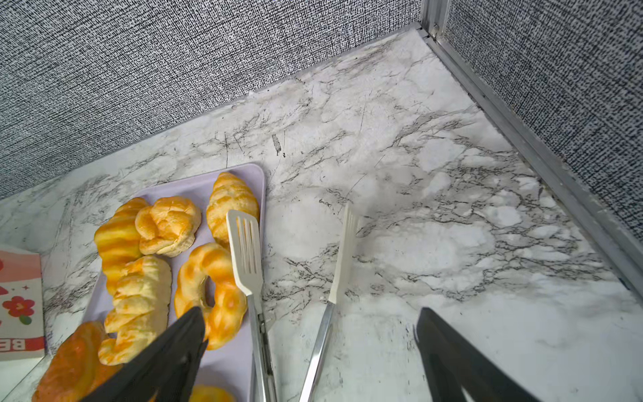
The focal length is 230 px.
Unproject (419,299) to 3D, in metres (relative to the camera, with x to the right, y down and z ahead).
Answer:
(0.107, 0.099, 0.224)

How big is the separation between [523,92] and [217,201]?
17.11 inches

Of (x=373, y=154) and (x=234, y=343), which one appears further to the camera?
(x=373, y=154)

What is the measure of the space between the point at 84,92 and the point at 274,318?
1.830ft

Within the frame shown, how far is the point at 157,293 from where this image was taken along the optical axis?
284mm

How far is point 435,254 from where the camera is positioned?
0.238m

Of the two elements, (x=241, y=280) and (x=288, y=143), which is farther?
(x=288, y=143)

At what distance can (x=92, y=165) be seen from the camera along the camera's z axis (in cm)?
51.2

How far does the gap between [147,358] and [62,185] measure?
2.268ft

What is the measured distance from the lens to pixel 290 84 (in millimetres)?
442

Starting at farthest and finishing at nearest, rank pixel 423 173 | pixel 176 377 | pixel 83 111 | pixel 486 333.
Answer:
pixel 83 111 > pixel 423 173 > pixel 486 333 > pixel 176 377

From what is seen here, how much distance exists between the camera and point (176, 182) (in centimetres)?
39.0

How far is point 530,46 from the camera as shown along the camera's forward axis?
27.9cm

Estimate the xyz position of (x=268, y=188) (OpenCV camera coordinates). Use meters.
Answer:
(-0.066, -0.007, 0.341)

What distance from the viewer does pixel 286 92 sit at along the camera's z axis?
0.432 metres

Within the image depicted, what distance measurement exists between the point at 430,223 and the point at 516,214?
0.270 feet

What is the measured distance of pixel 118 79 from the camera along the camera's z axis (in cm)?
44.2

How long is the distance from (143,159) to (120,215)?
17.0 cm

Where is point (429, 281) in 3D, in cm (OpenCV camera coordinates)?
(11.9, 8.4, 22.9)

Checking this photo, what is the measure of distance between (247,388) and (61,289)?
37.6 centimetres

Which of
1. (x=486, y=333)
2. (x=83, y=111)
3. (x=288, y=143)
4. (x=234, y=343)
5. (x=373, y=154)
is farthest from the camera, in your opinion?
(x=83, y=111)

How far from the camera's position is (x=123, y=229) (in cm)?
32.5
